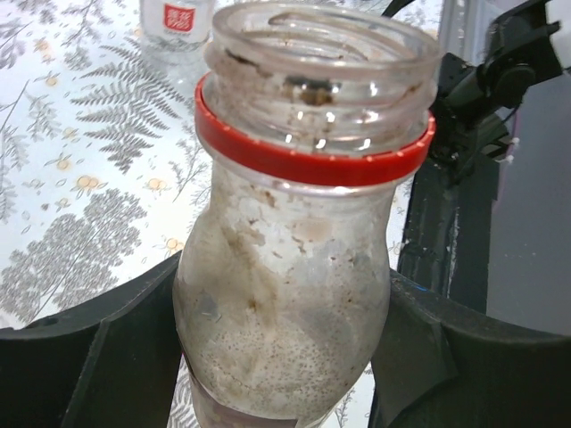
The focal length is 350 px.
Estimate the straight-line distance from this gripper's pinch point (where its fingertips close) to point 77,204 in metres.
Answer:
0.235

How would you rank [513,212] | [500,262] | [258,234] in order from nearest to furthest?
1. [258,234]
2. [500,262]
3. [513,212]

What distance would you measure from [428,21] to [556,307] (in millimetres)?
454

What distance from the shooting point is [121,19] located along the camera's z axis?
37.5cm

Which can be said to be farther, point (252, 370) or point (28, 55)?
point (28, 55)

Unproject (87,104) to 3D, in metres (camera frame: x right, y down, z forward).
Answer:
(-0.184, -0.109, 0.335)

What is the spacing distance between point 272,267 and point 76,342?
39 mm

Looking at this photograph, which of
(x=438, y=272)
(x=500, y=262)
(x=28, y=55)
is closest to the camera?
(x=28, y=55)

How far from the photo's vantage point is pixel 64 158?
313 mm

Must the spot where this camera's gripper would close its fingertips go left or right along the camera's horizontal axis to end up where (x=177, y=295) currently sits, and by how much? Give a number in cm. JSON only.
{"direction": "left", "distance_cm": 2.7}

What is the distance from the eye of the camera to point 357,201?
0.218ft

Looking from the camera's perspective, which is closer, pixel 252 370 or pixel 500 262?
pixel 252 370

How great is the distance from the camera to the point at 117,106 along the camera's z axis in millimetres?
343

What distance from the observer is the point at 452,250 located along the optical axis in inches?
16.45

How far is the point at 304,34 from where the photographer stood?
0.067 metres

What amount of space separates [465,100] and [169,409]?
487mm

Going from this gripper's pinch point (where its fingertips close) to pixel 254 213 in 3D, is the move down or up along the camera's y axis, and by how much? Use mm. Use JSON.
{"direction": "up", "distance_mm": 19}

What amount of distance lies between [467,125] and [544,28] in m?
0.142

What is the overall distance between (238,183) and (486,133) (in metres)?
0.541

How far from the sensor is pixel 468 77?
0.442m

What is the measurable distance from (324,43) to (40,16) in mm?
410

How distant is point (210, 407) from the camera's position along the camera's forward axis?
0.100m

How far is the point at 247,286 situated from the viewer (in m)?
0.076

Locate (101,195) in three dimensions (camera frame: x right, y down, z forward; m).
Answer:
(-0.159, -0.019, 0.313)

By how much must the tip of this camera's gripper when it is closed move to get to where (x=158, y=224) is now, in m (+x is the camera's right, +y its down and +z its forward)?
(-0.109, -0.012, 0.171)

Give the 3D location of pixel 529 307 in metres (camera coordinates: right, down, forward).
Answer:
(0.312, 0.112, 0.430)
